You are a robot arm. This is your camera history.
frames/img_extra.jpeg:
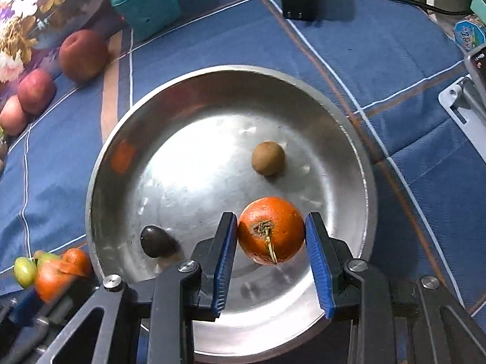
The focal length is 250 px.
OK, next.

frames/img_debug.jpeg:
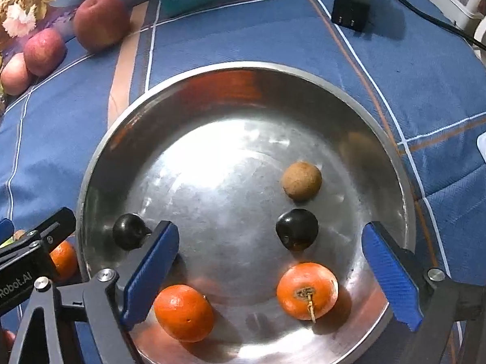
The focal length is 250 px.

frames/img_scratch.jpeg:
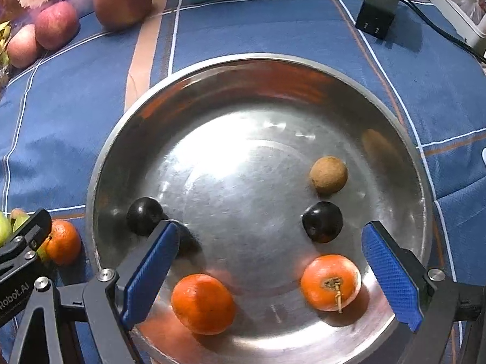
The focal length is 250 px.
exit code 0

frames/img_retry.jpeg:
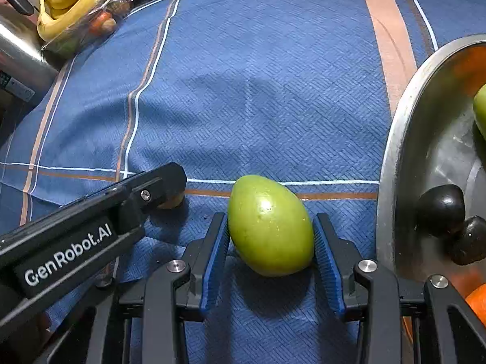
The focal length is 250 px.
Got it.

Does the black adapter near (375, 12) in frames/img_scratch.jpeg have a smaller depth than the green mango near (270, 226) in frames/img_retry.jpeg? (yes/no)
No
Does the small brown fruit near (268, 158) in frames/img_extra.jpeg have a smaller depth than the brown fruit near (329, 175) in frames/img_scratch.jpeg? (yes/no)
No
